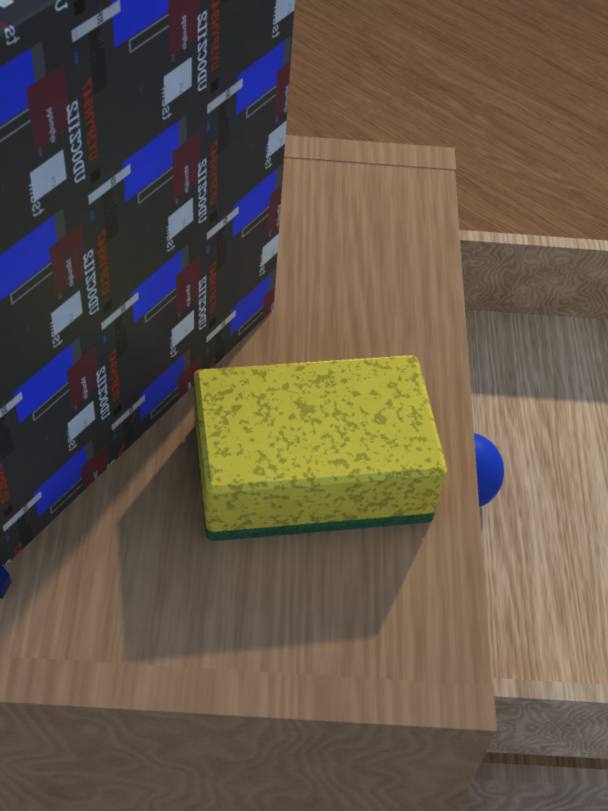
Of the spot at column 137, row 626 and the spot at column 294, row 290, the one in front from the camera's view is the spot at column 137, row 626.
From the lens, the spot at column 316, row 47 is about 305.1 centimeters away.
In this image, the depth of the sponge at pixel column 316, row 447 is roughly 45.7 centimeters.
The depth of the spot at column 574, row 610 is 56.2 centimeters.
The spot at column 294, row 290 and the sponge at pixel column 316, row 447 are 12.6 centimeters apart.
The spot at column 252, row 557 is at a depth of 46.8 centimeters.
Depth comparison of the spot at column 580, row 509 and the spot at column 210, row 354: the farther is the spot at column 580, row 509.
